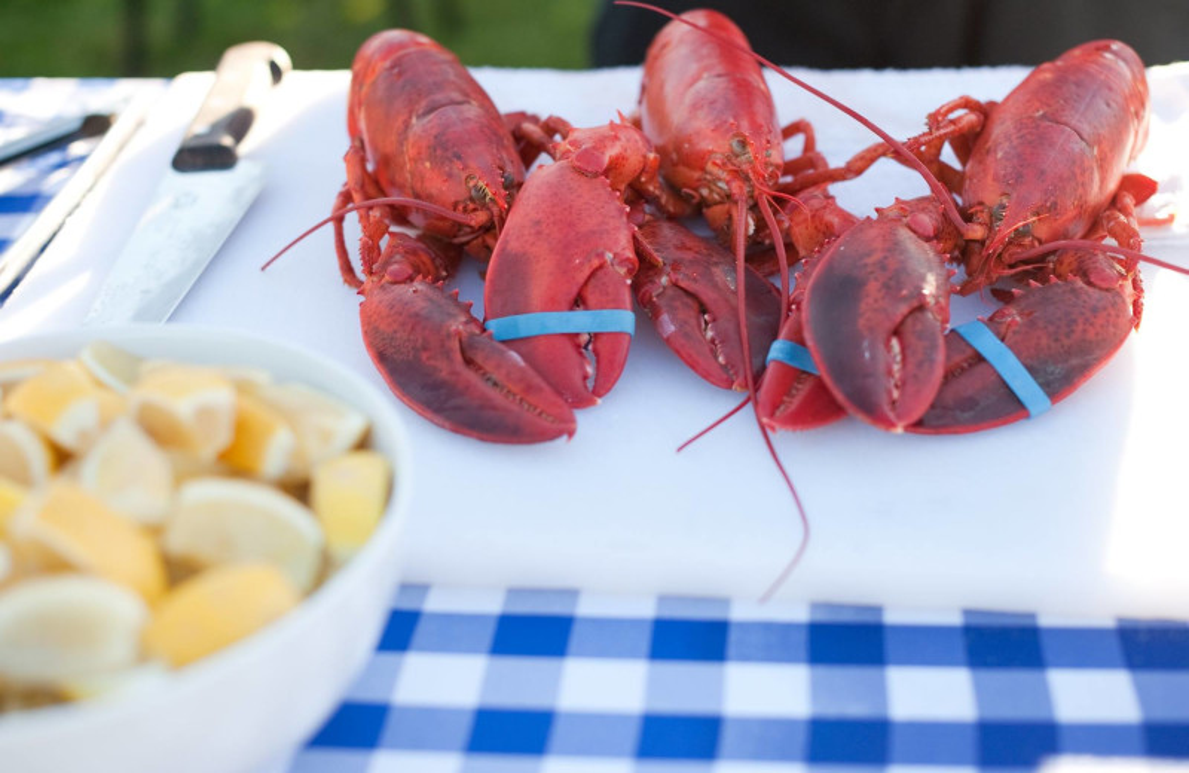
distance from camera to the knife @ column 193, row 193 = 0.918 metres
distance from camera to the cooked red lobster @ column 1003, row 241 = 0.813 metres
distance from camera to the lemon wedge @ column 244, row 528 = 0.553 metres
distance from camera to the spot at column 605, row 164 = 0.813 metres
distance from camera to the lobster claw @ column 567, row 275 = 0.771 metres
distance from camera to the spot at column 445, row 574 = 0.699 metres
